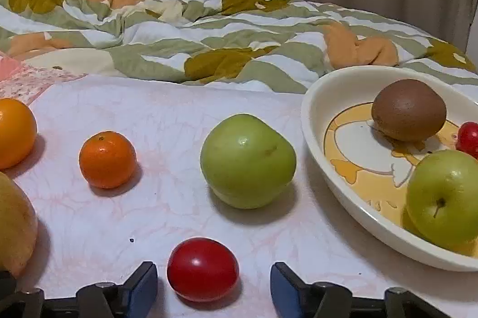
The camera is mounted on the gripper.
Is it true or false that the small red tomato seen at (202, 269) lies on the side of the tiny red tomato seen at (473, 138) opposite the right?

true

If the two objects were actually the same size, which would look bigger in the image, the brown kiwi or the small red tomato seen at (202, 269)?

the small red tomato

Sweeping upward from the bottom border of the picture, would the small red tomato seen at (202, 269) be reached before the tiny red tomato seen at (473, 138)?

yes

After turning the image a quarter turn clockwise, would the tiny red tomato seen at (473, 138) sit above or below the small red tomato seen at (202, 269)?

below

